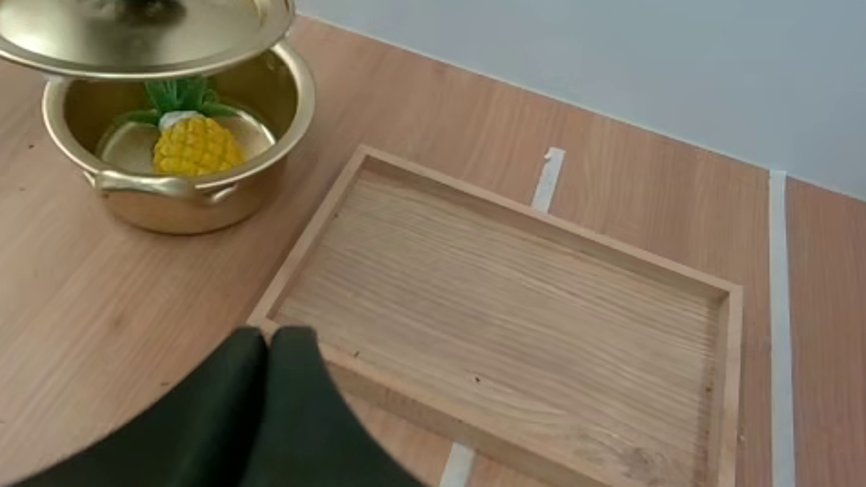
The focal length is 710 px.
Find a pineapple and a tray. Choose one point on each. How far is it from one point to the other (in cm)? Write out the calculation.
Pineapple: pixel (193, 144), depth: about 43.0 cm
Tray: pixel (512, 324), depth: about 41.7 cm
Gap in the image plane: about 21.9 cm
Depth gap = 43.0 - 41.7 = 1.3 cm
Straight-line distance = sqrt(gap in the image plane^2 + depth gap^2) = sqrt(21.9^2 + 1.3^2) = 21.9 cm
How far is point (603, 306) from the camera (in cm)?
43.1
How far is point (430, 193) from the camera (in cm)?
48.0
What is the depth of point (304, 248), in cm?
42.2
